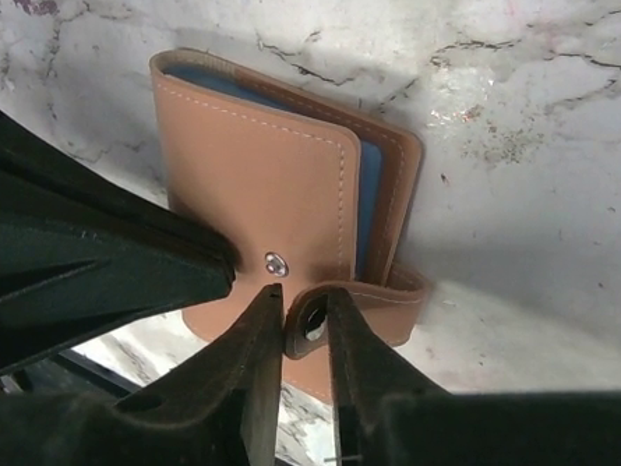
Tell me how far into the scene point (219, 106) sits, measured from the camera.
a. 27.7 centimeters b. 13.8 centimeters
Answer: b
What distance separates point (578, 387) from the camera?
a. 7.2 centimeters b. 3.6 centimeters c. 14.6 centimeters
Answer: c
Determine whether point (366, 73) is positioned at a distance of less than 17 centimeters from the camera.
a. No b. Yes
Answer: b
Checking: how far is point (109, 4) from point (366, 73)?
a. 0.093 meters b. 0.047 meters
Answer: a
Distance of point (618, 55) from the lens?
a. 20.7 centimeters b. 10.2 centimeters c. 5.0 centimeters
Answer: b
